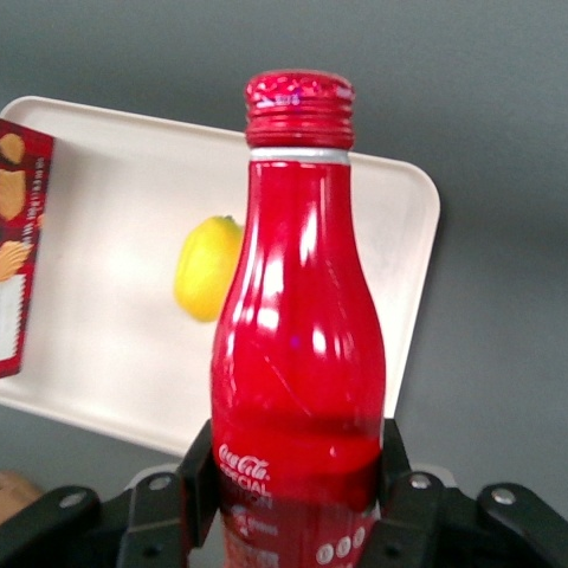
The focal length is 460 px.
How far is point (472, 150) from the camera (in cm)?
34.3
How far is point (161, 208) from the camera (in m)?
0.374
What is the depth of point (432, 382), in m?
0.349
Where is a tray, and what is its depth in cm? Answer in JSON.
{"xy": [116, 214], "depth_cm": 38.0}
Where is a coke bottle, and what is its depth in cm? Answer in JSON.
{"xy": [298, 331], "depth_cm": 10.5}
